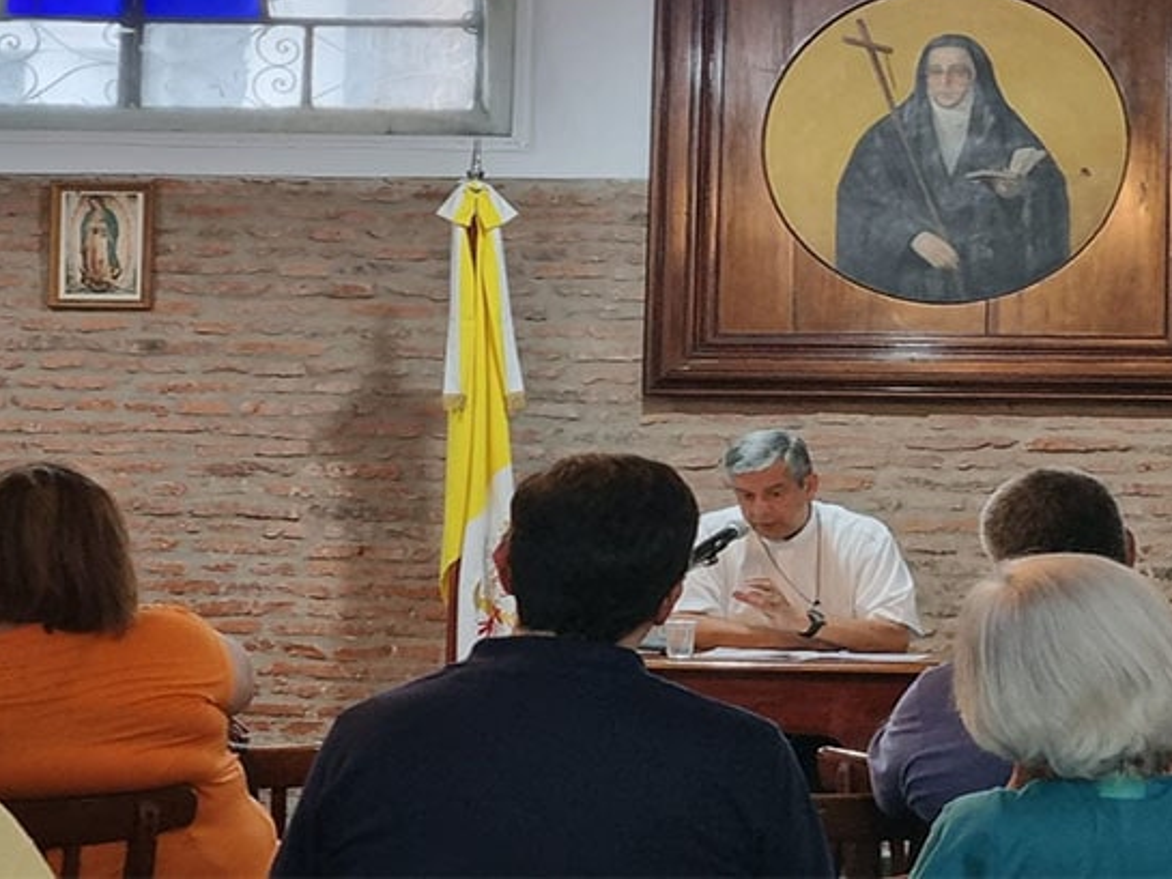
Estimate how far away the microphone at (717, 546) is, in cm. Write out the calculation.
Edges: (689, 566), (748, 528)
Physical size parallel to the image plane ~ 19.7 cm
Size in pixels = sqrt((748 - 689)**2 + (566 - 528)**2) = 70 px
Focal length ~ 2230 px
Distance = focal length * physical size / size in pixels = 2230 * 19.7 / 70 = 627.6 cm
